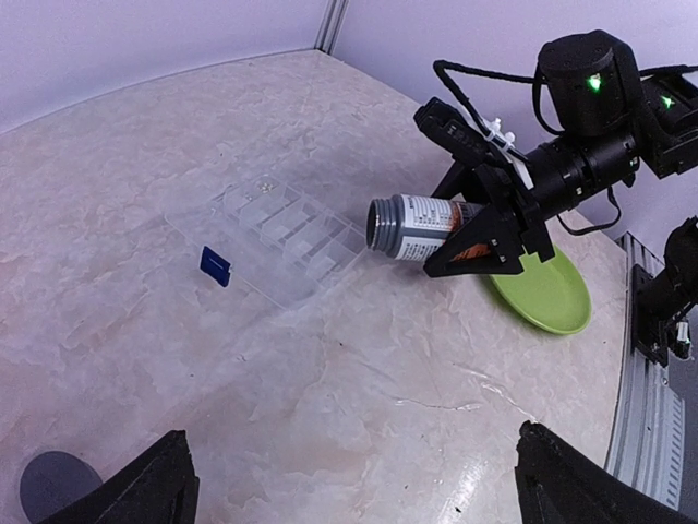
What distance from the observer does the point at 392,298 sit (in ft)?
1.056

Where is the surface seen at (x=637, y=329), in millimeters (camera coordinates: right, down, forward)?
(367, 85, 393)

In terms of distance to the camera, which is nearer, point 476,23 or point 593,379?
point 593,379

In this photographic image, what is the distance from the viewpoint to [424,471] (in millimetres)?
229

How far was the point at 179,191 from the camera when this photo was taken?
1.089 ft

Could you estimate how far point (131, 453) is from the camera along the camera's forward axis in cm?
18.2

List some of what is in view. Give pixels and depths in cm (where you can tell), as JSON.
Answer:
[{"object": "clear tray", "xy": [284, 235]}, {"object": "bottle", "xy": [406, 226], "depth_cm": 28.7}]

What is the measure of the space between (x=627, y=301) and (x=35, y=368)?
649 millimetres

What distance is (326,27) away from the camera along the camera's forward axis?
0.729 metres

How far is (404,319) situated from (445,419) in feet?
0.294

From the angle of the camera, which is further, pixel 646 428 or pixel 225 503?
pixel 646 428

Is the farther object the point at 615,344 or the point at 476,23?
the point at 476,23

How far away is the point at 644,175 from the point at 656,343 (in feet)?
1.095

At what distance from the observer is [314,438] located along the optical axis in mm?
225

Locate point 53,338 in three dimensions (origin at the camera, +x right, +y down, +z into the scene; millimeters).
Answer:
(-203, 52, 206)

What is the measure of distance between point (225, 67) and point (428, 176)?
368mm

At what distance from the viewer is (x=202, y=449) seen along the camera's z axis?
7.84 inches

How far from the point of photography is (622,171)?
0.247m
